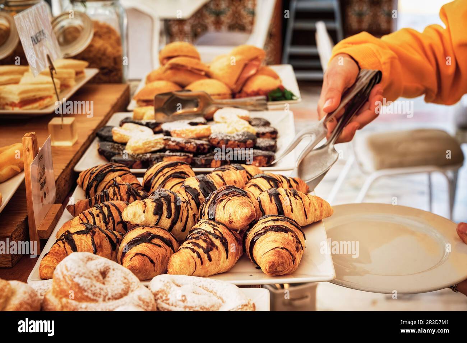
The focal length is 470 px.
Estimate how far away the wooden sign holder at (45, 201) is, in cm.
96.9
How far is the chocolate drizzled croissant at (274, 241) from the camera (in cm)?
83.0
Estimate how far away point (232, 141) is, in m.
1.420
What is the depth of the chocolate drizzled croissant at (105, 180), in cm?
113.1
